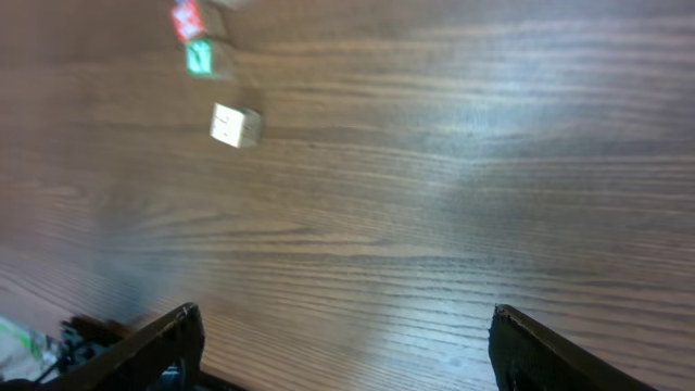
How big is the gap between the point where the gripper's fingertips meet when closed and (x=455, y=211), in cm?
19.5

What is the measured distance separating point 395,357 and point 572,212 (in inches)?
7.39

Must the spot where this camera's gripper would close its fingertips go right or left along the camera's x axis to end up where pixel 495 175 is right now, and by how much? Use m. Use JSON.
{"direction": "right", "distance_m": 0.109}

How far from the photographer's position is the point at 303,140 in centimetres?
31.6

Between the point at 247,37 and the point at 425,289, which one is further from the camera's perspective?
the point at 247,37

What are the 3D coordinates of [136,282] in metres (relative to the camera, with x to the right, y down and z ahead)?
(-0.274, 0.117, 0.460)

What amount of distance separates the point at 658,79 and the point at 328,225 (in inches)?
9.78

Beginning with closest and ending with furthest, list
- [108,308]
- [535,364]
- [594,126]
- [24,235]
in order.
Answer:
[535,364], [594,126], [108,308], [24,235]

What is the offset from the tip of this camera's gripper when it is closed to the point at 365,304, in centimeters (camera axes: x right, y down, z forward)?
(1.9, 6.4, 22.1)

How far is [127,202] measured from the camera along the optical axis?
1.444ft

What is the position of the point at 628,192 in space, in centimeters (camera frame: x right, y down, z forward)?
(17.9, -0.1, 22.0)

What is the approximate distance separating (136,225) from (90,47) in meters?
0.223

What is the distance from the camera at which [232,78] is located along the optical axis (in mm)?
338

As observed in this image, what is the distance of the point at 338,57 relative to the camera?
0.948ft

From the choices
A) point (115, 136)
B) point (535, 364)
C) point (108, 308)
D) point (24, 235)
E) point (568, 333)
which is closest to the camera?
point (535, 364)

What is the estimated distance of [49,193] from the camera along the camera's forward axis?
51.7 centimetres

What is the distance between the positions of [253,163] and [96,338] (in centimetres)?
37.5

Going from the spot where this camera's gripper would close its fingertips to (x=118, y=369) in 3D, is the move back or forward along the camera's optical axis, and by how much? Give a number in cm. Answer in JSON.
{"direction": "back", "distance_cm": 3.4}

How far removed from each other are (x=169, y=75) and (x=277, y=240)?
21.2 cm

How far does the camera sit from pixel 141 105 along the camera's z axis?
40.0cm

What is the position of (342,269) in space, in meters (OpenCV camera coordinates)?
(-0.002, 0.069, 0.320)

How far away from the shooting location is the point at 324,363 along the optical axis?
1.138 ft

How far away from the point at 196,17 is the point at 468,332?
0.351 metres

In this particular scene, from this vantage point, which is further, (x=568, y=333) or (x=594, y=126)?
(x=568, y=333)

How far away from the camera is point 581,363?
0.204ft

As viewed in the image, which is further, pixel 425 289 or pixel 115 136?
pixel 115 136

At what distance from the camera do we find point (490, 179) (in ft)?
0.833
